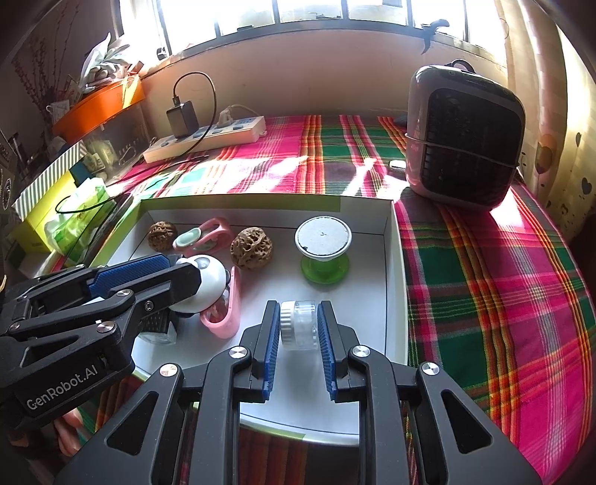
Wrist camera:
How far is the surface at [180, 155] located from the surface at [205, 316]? ~14.0 in
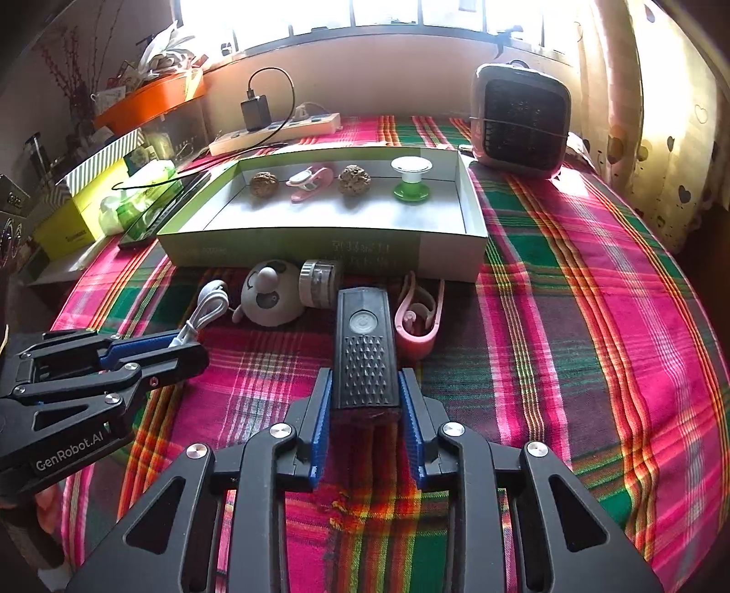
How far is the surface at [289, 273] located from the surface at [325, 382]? ~3.0 in
